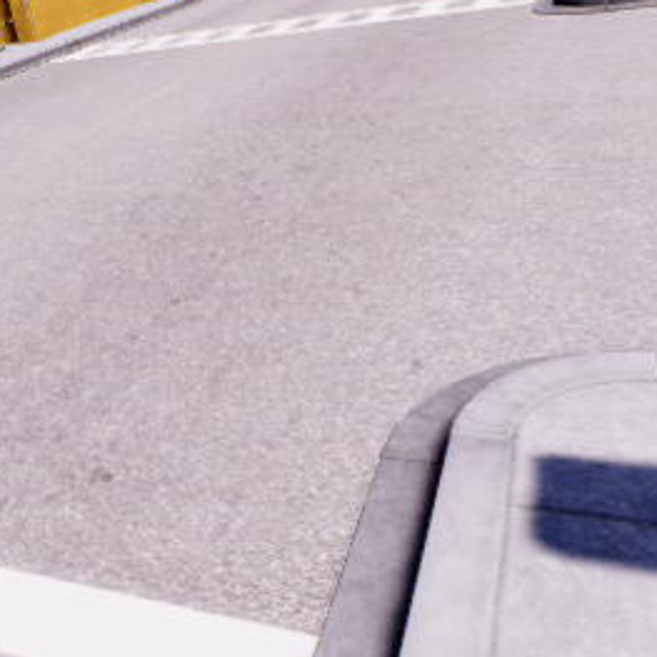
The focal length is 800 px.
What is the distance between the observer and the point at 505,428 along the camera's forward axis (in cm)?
472

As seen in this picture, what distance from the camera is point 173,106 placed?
609 inches

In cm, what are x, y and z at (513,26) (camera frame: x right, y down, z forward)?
(374, -649, 1827)

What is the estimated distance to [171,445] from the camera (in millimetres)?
5242

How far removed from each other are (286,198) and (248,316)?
121 inches

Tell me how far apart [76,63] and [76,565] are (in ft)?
72.9

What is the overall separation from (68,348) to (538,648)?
14.9 ft

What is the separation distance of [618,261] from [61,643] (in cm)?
542

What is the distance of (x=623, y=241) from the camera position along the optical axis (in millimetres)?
7583

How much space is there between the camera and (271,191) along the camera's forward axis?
992 cm

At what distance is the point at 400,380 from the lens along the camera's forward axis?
578 cm

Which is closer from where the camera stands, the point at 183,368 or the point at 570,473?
the point at 570,473

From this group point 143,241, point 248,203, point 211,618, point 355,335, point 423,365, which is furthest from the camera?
point 248,203

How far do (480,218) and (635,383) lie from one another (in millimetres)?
3605

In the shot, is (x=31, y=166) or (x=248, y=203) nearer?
(x=248, y=203)

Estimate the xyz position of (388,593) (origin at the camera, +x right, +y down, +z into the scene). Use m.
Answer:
(0.25, 1.26, 3.96)

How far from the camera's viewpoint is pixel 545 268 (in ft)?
23.7

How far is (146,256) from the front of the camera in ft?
27.5

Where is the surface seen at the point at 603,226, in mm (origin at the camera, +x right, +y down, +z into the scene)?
(2382, -937, 7925)

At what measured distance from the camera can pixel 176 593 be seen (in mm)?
4077

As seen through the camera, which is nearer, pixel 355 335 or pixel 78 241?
pixel 355 335

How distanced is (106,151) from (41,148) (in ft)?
5.48

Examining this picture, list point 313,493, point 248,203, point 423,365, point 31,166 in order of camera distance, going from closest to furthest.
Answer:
point 313,493 → point 423,365 → point 248,203 → point 31,166
